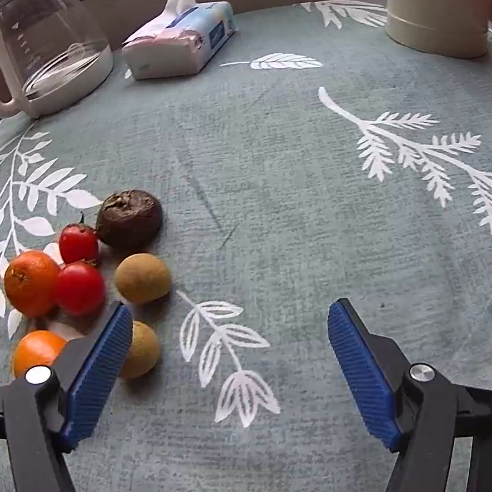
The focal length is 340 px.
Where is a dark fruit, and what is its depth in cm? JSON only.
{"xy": [129, 216], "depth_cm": 19.3}
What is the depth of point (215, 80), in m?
0.314
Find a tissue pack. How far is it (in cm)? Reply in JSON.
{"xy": [170, 46], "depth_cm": 32.7}
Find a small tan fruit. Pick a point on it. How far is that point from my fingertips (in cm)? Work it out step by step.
Where the fingertips would meet: pixel (234, 310), depth ≈ 12.9 cm
Small tan fruit: pixel (142, 276), depth ≈ 16.0 cm
Ahead = object depth - fingertip depth = 16.0 - 12.9 = 3.1 cm
Right of the fingertips ≈ -4.4 cm
Down from the fingertips ≈ -0.7 cm
Total distance = √(ahead² + right² + down²) = √(3.1² + (-4.4)² + (-0.7)²) = 5.4 cm
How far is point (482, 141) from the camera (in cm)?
18.6
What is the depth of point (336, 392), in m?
0.121
